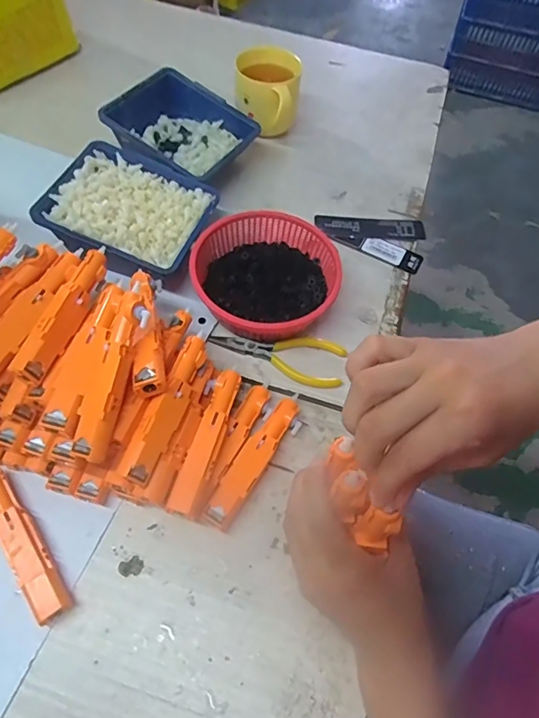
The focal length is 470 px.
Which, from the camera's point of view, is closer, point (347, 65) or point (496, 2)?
point (347, 65)

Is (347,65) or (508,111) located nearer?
(347,65)

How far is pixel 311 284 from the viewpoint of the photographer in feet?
1.495

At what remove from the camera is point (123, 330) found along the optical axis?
0.334m

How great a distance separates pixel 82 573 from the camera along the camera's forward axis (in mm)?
345

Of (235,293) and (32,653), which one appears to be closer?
(32,653)

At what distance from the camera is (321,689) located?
0.319 meters

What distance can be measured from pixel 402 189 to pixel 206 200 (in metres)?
0.250

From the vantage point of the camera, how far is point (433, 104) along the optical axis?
2.177 ft

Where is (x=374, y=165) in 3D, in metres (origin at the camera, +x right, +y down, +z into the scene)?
(0.132, -0.242, 0.590)

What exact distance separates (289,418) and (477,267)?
1310mm

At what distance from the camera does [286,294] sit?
1.474 ft

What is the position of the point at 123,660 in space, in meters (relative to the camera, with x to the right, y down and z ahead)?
(-0.099, 0.205, 0.321)

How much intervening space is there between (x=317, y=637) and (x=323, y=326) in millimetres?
261

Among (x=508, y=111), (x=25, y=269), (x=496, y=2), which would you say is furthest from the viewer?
(x=508, y=111)

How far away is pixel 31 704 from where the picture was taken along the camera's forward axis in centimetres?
30.7

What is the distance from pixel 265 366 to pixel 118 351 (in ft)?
0.470

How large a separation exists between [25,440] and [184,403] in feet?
0.395

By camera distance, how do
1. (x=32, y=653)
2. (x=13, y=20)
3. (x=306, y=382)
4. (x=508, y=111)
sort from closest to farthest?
(x=32, y=653) < (x=306, y=382) < (x=13, y=20) < (x=508, y=111)

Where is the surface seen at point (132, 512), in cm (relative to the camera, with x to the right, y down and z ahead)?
(-10.7, 12.0, 36.8)

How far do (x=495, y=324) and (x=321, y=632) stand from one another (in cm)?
123.7

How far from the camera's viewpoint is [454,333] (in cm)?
135.8

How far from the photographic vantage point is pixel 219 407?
37.9cm
